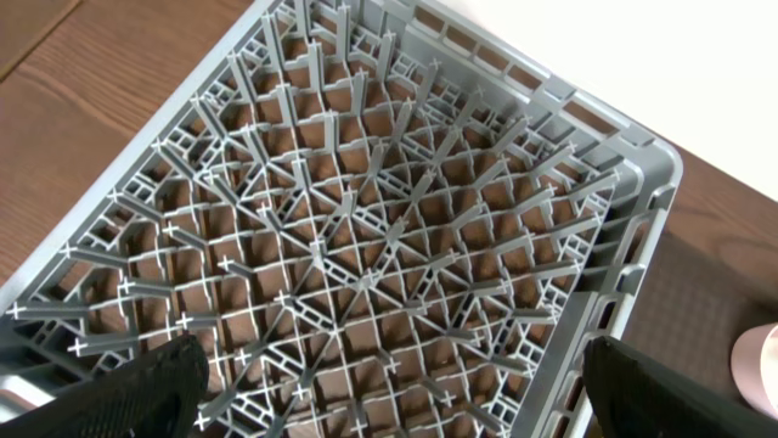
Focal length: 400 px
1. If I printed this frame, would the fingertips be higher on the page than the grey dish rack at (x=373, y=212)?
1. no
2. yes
1. no
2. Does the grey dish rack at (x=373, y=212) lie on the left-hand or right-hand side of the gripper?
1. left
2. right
1. left
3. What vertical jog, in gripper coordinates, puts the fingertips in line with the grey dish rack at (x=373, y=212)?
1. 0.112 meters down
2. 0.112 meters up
1. 0.112 meters down
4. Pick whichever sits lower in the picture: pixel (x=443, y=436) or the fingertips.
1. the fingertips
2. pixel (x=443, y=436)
2. pixel (x=443, y=436)
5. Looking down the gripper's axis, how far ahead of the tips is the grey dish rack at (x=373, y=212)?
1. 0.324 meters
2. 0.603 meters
1. 0.324 meters
